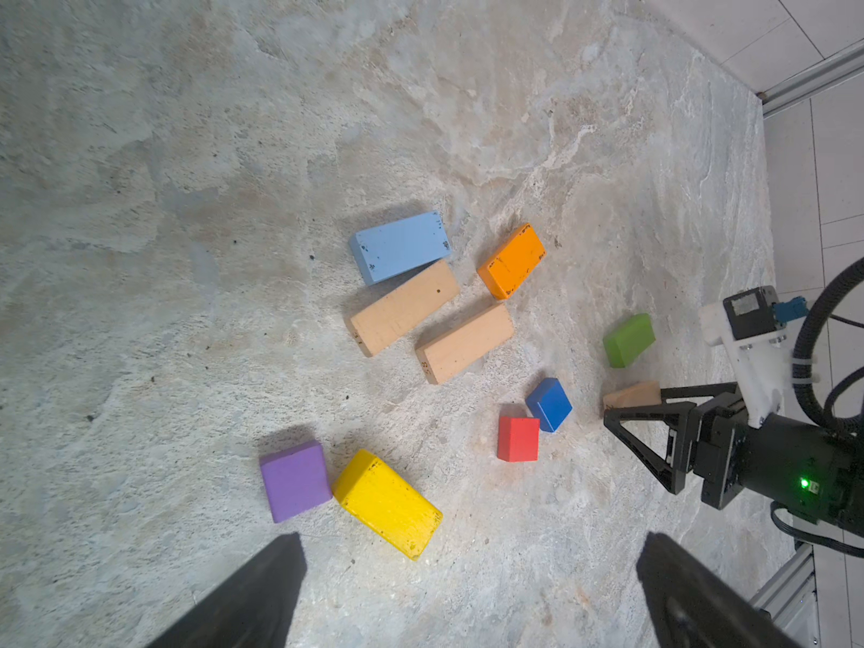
is the red wooden cube @ (518,439) on the gripper's right side
Answer yes or no. -> Yes
Is the tool tip left of the purple wooden cube @ (296,480)? Answer yes or no. -> No
Left or right of the gripper: the blue wooden cube @ (550,404)? -> Easy: right.
Say whether the orange wooden brick @ (512,261) is less than 9.9cm from the pincer tips. Answer yes or no. -> No
How far is the light-blue wooden brick @ (402,247) displaced sideways from the gripper fingers? -> Just about 4.1cm to the left.
From the gripper's perspective, how far above or below its aim is the light-blue wooden brick @ (402,247)? -> Go 3.7cm up.
Test item: indicate whether the yellow rectangular wooden brick @ (386,504) is located left or right of the gripper. -> Pretty sure it's left.
Robot, how far forward along the tool axis is the red wooden cube @ (518,439) from your fingertips? -> 15.1cm forward.
